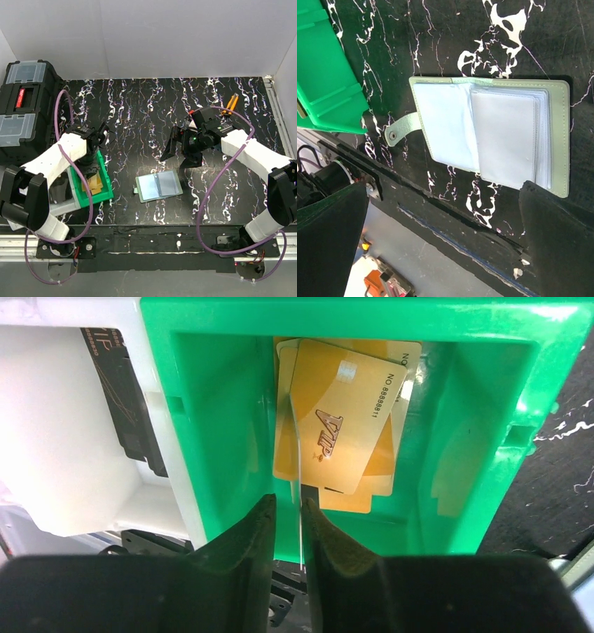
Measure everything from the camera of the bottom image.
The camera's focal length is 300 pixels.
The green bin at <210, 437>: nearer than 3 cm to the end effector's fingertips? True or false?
false
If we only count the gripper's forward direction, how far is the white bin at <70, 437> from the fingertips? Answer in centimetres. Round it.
Roughly 6 cm.
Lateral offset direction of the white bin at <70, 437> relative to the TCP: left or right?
Left, that's it.
